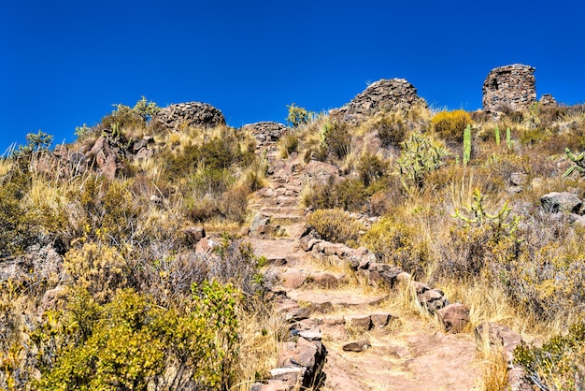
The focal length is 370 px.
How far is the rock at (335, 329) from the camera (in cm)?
390.0
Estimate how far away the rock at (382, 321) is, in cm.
410.5
